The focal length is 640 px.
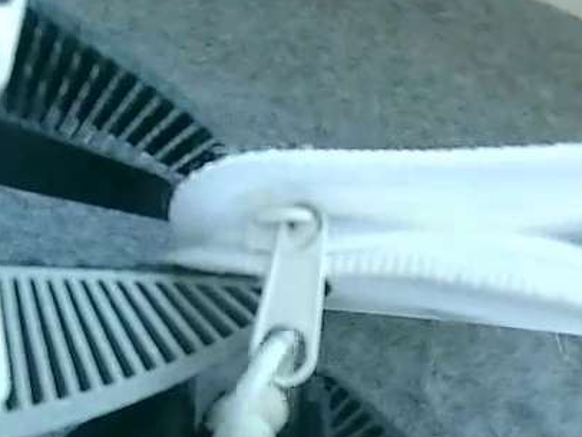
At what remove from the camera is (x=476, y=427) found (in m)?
0.244

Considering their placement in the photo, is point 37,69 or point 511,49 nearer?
point 37,69

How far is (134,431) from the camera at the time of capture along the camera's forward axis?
4.11 inches

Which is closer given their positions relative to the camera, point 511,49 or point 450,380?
point 450,380

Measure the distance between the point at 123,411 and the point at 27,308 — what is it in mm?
26

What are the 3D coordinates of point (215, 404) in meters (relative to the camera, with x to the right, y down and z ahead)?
(-0.014, 0.035, 0.118)

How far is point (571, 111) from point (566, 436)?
0.662 feet

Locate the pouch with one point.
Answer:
[455,192]

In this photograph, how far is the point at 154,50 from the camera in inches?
14.60

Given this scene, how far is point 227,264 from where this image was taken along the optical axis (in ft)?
0.439

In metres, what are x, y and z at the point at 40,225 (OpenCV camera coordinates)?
(-0.111, 0.003, 0.280)

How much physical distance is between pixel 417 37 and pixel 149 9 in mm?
163

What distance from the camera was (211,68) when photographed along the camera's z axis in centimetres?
36.7

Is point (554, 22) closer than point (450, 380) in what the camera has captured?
No

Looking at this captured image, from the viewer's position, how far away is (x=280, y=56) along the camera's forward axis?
1.252ft

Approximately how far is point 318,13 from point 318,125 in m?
0.103

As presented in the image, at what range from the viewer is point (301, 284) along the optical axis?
0.404 ft

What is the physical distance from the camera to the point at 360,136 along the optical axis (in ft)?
1.132
